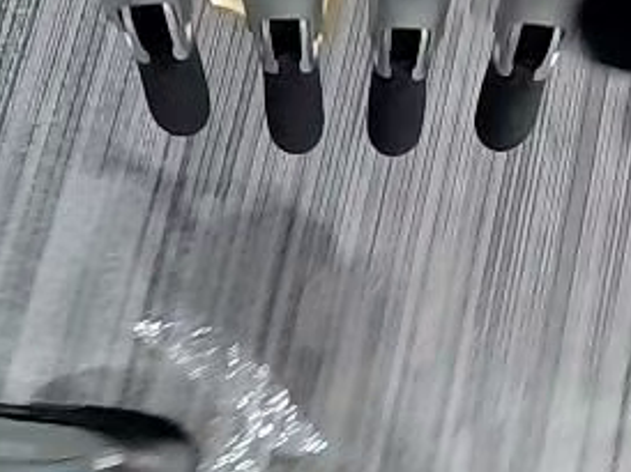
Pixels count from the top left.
Q: Guess how far the spot at column 58, row 295 is from the lens. (in cm) Return JSON.
A: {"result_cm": 61.8}
Q: What's the distance from my viewpoint to the spot at column 602, row 417, in cm? Return JSON.
A: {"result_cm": 64.0}
Q: How far does the camera sit from the spot at column 44, row 95, in cm? Return JSON.
A: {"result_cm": 65.8}
Q: From the camera, how far is the spot at column 328, row 429, in cm? Return JSON.
A: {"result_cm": 61.0}
Q: Find out if the spot at column 31, row 381 is farther than 91 centimetres from the camera
Return JSON.
A: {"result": false}
Q: dist the spot at column 58, row 295 to the spot at column 44, row 95, in cm? Return JSON.
A: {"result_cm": 17.9}
Q: Tell me the distance from the viewpoint to the spot at column 77, row 404. (in cm) Return JSON.
A: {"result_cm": 60.1}
